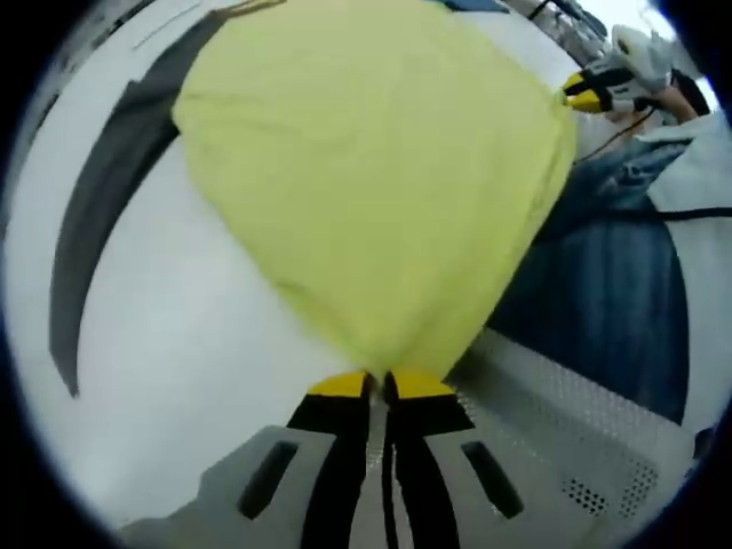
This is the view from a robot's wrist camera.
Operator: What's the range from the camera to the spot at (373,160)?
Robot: Maybe 124 millimeters.
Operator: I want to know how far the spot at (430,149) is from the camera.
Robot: Roughly 132 millimeters from the viewpoint.
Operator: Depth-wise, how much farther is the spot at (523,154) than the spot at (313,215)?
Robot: I'd say 29 millimeters.
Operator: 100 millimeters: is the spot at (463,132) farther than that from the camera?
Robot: Yes.
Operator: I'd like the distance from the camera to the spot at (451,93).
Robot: About 142 millimeters.
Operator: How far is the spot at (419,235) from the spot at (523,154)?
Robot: 113 millimeters or so.
